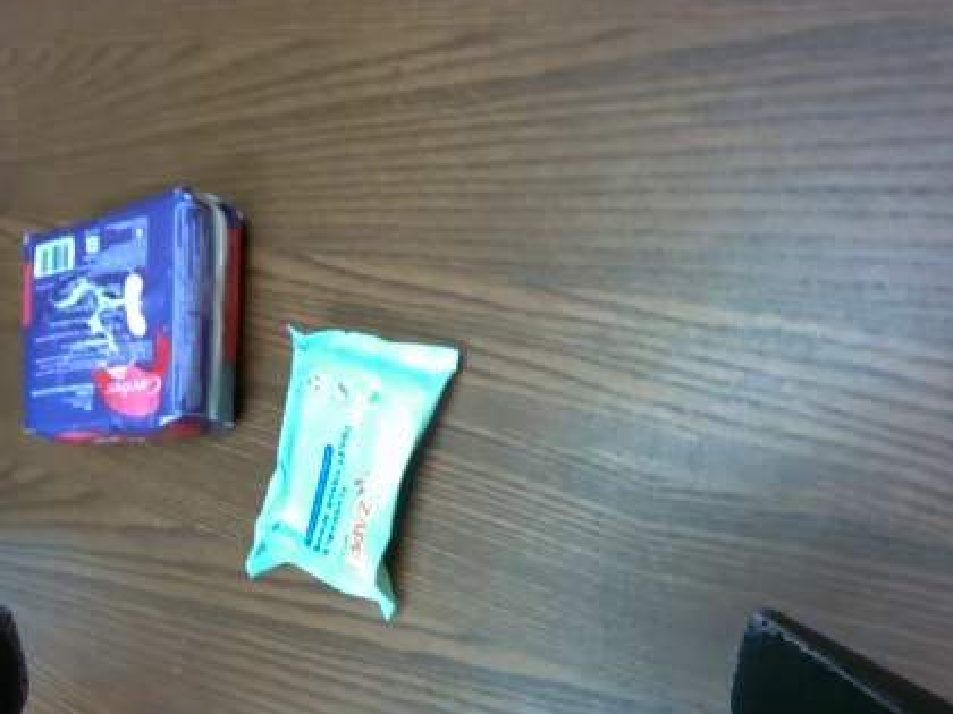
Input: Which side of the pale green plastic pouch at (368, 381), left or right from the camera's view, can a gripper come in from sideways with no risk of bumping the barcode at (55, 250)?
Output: Right.
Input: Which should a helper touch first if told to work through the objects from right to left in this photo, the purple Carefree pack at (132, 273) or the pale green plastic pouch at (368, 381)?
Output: The pale green plastic pouch.
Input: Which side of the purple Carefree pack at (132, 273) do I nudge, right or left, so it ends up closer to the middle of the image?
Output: Left.
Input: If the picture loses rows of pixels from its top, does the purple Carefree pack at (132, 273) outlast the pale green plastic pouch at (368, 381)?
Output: No.
